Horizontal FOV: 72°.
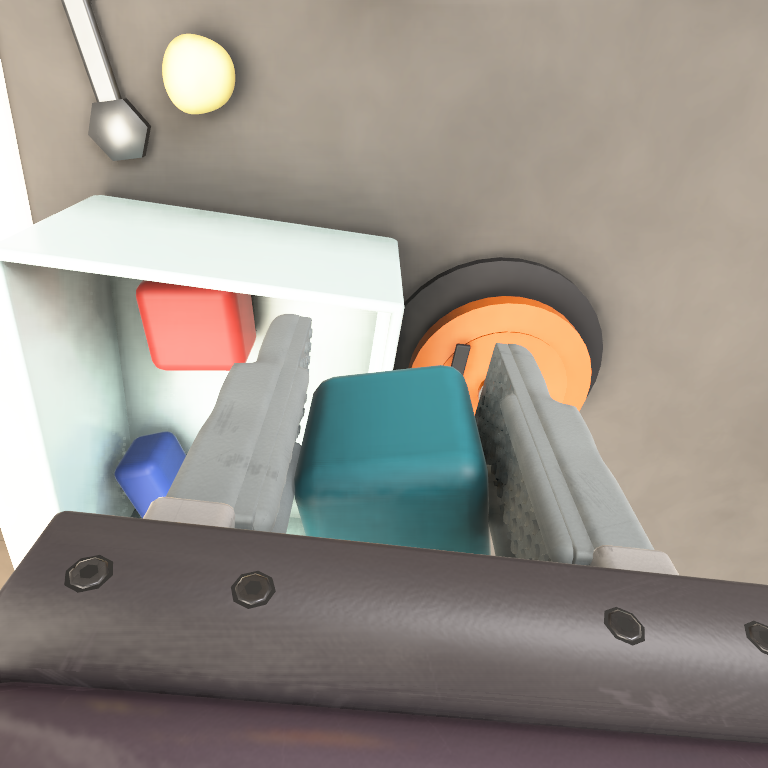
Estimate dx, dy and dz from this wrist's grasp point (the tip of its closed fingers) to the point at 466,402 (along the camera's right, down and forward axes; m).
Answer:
(0.017, 0.008, -0.018)

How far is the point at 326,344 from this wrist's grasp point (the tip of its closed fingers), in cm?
16.8

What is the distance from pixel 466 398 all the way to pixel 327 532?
0.049 m

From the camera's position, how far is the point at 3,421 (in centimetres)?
37.2

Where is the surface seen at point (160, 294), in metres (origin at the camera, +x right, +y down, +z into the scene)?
(-0.108, -0.043, 0.256)

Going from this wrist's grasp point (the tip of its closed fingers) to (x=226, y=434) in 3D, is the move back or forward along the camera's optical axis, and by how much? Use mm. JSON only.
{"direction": "back", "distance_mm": 58}

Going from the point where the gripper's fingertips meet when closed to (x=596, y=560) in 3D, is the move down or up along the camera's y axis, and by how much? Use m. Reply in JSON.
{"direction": "down", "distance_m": 0.031}

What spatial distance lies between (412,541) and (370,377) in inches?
1.87

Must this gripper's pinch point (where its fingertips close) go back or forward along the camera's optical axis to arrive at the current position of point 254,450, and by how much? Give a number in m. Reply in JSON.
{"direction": "back", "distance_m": 0.059}

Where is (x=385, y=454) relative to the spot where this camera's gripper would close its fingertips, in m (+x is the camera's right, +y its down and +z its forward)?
(-0.003, 0.019, -0.035)

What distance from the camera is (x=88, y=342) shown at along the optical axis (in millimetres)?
277

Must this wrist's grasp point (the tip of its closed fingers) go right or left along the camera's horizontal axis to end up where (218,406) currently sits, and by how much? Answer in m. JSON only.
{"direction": "left", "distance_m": 0.036}

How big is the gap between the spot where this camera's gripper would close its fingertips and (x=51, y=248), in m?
0.151

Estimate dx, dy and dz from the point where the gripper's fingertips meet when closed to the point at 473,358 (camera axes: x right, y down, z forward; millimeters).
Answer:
(46, -11, 138)

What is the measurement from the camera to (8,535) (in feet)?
1.419

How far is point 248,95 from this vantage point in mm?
255

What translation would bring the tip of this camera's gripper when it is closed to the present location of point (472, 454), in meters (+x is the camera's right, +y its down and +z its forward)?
(0.016, 0.019, -0.037)

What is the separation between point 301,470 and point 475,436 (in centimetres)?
4.1

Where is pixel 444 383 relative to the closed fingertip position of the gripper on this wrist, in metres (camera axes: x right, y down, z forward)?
(0.012, 0.003, -0.013)

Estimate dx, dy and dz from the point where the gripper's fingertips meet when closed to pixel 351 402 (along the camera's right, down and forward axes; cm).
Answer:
(-1.2, 0.8, -1.5)
